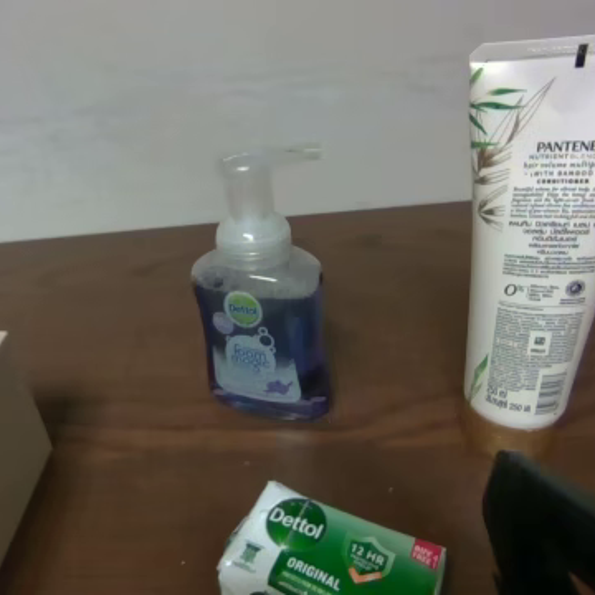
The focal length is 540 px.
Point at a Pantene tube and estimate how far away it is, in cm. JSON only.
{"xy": [571, 93], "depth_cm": 20.7}
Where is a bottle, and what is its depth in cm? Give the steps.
Position in the image: (258, 275)
Opposite edges: (194, 286), (321, 281)
Size in pixels = √((321 − 194)² + (286 − 281)²) = 127 px
Physical size ≈ 7.4 cm
Distance from the camera = focal length × physical size ÷ size in pixels = 540 × 7.4 ÷ 127 = 31.5 cm
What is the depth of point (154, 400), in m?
0.37
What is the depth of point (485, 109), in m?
0.22
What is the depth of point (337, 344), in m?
0.40
